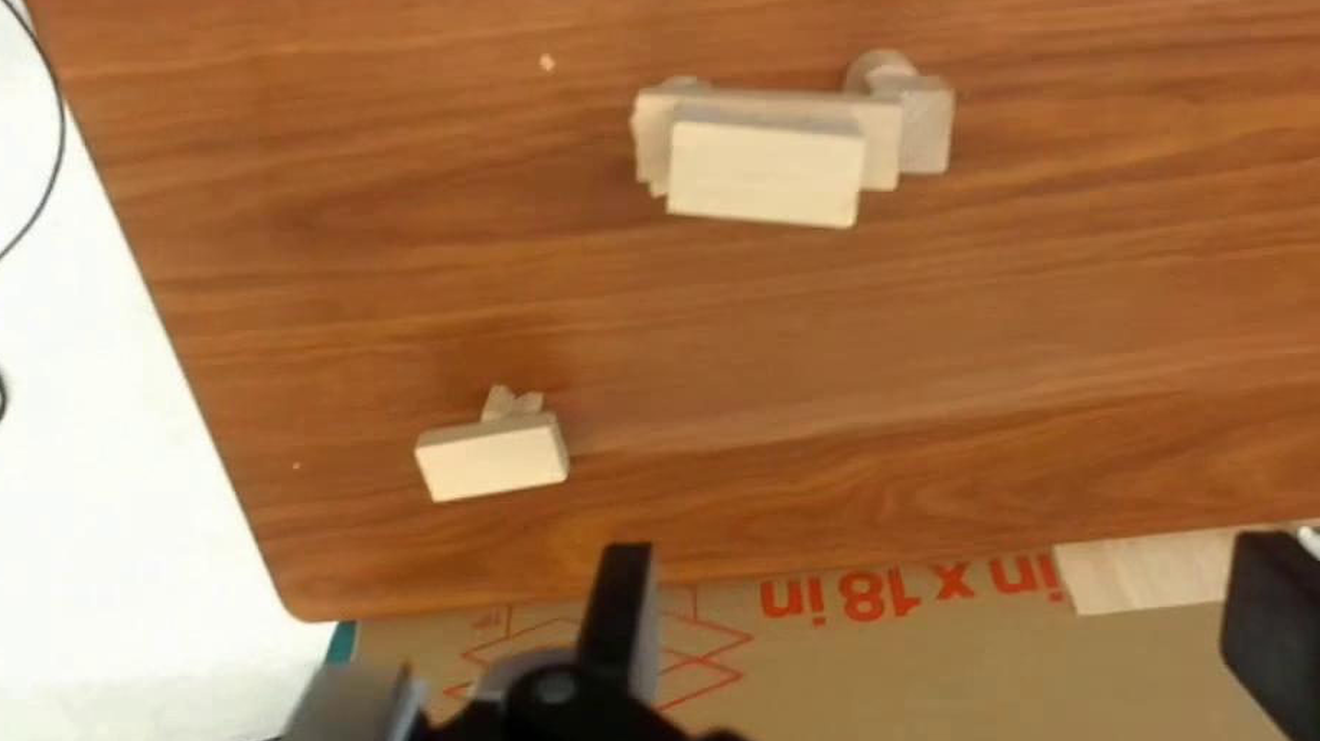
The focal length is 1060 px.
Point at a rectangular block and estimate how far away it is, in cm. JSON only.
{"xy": [499, 454], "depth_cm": 44.8}
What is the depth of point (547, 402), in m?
0.484
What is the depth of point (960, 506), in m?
0.524
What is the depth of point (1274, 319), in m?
0.476
